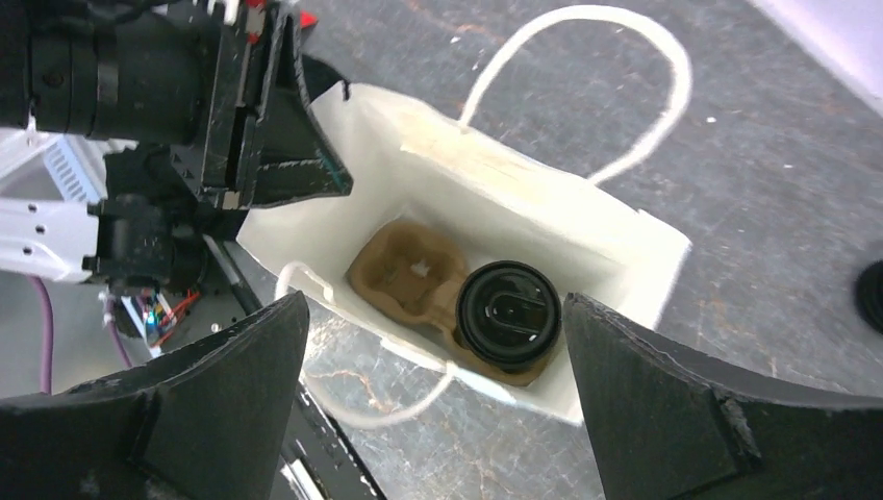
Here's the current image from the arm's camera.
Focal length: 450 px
lateral move to align with the looped white handle at (611, 171) (millimetres): right: 202
lateral move to align with the brown cup carrier at (409, 271) (millimetres): left: 31
the looped white handle at (611, 171) depth along approach from the fingertips (millimetres): 321
end effector to the brown cup carrier at (409, 271) axial (millimetres): 216
